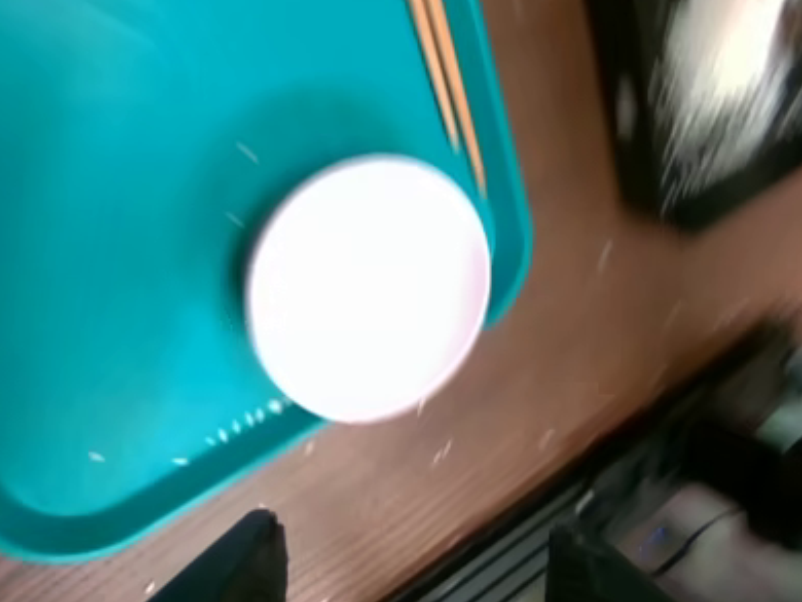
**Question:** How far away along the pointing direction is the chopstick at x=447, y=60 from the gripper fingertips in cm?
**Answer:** 28.3 centimeters.

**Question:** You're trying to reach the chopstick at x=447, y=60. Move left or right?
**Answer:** Right.

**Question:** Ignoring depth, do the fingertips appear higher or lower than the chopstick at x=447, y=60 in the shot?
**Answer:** Lower.

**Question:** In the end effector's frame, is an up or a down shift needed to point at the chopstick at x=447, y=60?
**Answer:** Up.

